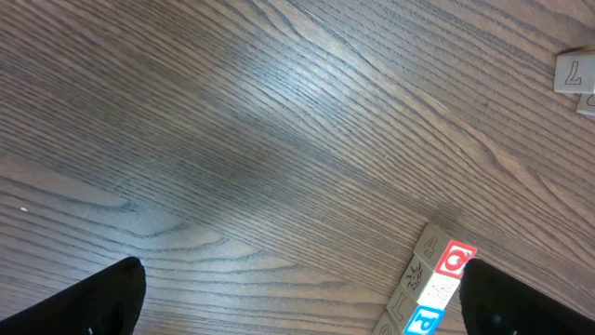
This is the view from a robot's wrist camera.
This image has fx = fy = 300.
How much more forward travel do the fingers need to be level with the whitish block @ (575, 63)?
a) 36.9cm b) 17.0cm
b
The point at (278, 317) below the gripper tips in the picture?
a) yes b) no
a
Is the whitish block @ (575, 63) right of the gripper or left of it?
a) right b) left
a
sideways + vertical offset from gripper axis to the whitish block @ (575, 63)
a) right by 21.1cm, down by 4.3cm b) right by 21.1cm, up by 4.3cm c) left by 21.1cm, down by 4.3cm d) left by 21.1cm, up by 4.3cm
b
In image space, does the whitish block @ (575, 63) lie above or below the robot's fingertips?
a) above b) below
a
